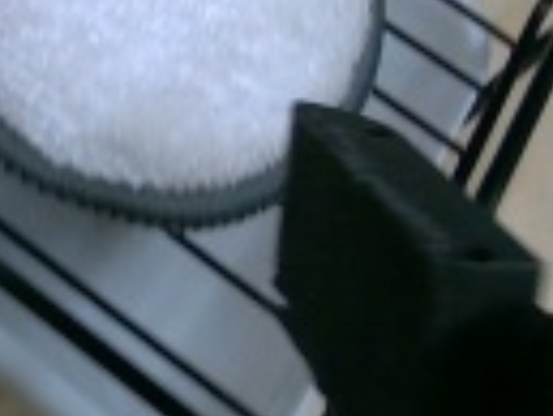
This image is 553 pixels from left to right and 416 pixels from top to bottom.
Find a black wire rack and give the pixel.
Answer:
(495,96)

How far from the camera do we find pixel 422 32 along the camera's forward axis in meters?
0.210

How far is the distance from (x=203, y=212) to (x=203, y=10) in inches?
1.36

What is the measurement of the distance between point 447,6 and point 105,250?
0.097 metres

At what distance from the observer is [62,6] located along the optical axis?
14.6 cm

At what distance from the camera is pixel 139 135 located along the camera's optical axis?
0.144m

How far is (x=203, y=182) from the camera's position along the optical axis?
0.147 metres

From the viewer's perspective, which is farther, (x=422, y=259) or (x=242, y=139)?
(x=242, y=139)

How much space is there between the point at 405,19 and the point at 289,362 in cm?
8.4

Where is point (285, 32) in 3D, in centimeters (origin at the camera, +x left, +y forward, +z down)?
(-0.1, 16.1, -3.0)

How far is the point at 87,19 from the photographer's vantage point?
0.481 ft

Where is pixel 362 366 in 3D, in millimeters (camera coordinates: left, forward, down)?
(-7, 90, 14)

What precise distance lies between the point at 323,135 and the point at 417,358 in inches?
1.01

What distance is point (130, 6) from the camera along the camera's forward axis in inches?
5.92

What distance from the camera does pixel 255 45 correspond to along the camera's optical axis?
158 mm

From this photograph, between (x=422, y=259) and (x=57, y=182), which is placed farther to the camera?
(x=57, y=182)

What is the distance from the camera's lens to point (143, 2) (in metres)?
0.152
